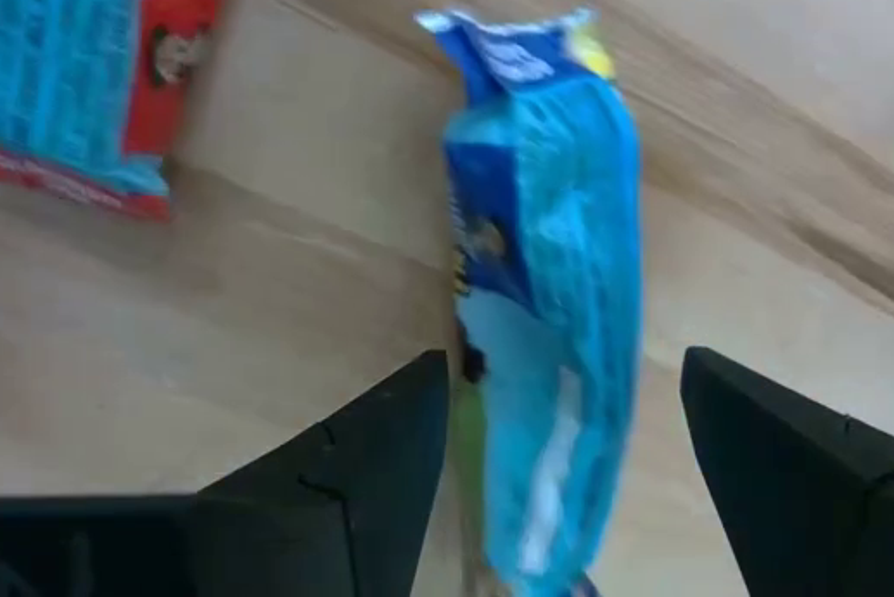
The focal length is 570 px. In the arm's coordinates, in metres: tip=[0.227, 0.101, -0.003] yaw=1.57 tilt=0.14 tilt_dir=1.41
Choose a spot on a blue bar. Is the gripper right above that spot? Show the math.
Blue bar: at (547, 303)
Where the gripper would land: (580, 378)
Offset right in the picture ≈ -0.009 m
Offset up in the picture ≈ 0.022 m
Picture right, in the arm's axes = (cos(yaw), sin(yaw)) = (cos(1.57), sin(1.57)) = (0.001, 1.000)
Picture up, in the arm's axes = (-sin(yaw), cos(yaw)) = (-1.000, 0.001)
Move = offset right × picture right + offset up × picture up = -0.009 × (0.001, 1.000) + 0.022 × (-1.000, 0.001) = (-0.022, -0.009) m
New position = tip + move = (0.227, 0.101) + (-0.022, -0.009) = (0.205, 0.092) m
Distance to move = √((-0.022)² + (-0.009)²) = 0.024 m
Lined up (within 0.02 m)? 0.024 ≥ 0.02, so no
